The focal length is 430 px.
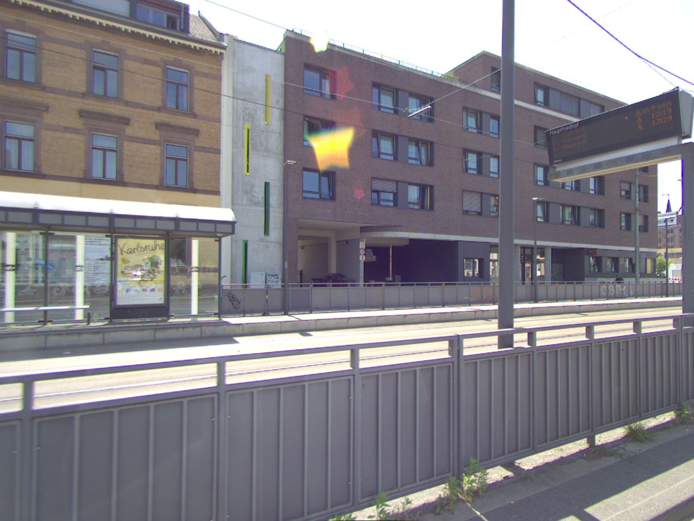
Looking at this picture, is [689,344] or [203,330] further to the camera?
[203,330]

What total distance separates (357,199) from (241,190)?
22.8ft

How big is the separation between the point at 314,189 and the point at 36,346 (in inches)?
698

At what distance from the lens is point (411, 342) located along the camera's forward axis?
9.73m

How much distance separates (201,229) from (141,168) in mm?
12099

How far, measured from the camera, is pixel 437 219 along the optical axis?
29.1 meters

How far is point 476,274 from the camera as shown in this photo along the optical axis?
3117cm

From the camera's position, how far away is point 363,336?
10742mm

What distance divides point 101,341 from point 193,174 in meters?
13.9

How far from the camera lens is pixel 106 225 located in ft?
33.0

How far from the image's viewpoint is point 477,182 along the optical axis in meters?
30.9

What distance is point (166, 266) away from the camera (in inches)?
483

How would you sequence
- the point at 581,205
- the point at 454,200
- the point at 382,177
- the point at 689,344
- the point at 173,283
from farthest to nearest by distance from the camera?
the point at 581,205 > the point at 454,200 > the point at 382,177 > the point at 173,283 > the point at 689,344

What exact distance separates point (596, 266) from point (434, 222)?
64.8 feet

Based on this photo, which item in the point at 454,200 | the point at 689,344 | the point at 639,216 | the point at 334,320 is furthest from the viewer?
the point at 639,216

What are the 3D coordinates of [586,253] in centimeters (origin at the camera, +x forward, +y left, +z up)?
(3716, -2152, 60)

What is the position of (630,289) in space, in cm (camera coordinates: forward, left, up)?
(2360, -1629, -162)

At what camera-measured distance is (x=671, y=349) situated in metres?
3.92

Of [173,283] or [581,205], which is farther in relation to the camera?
[581,205]

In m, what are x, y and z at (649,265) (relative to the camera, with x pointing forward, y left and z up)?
(42.53, -31.40, -0.45)

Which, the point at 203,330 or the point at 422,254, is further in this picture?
the point at 422,254

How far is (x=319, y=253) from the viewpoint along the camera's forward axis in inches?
1362

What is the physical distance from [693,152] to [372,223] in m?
23.4
